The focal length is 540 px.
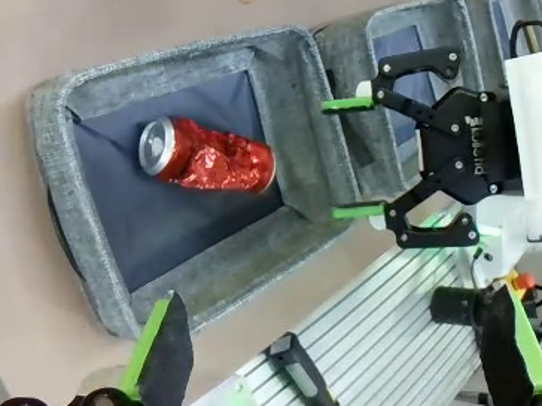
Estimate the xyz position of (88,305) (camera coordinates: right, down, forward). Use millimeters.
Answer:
(-161, 91, 452)

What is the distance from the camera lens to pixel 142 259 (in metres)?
0.483

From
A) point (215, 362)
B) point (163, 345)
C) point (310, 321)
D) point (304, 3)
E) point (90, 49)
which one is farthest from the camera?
point (310, 321)

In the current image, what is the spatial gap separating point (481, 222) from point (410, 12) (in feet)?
1.758

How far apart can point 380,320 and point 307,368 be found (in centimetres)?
22.9

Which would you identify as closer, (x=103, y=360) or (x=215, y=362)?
(x=103, y=360)

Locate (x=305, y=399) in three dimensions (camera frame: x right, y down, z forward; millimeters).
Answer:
(51, 305, 799)

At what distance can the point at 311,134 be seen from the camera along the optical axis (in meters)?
0.573

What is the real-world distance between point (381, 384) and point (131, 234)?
0.659 meters

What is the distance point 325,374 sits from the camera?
2.806ft

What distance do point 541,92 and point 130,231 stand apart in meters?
0.359

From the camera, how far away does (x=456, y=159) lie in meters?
0.349

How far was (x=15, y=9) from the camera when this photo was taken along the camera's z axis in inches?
15.79

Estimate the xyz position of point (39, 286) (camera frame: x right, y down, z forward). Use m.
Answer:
(-0.195, 0.072, 0.423)

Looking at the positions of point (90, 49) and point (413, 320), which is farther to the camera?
point (413, 320)

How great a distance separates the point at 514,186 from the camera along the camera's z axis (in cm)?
33.8

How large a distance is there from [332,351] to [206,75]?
21.10 inches

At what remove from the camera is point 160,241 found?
49.6 cm

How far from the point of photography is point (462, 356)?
3.771ft

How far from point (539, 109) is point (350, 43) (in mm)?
359

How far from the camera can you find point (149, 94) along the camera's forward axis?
18.96 inches

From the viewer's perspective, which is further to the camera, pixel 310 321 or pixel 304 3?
pixel 310 321

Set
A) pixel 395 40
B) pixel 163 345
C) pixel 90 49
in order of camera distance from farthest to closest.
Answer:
pixel 395 40 > pixel 90 49 > pixel 163 345
